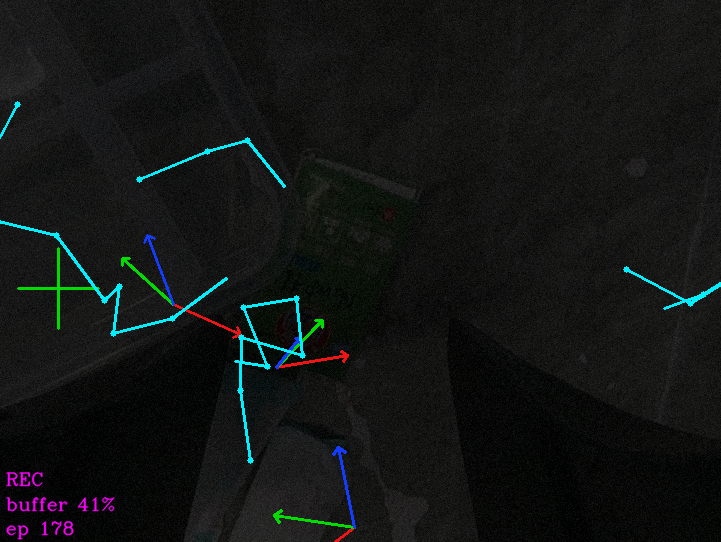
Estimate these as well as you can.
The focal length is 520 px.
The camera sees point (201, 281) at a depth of 15.6 centimetres.
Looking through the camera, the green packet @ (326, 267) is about 13.9 centimetres away.
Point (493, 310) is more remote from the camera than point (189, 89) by 3.3 centimetres.
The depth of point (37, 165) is 14.0 centimetres.
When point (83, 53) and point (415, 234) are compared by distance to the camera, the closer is point (83, 53).
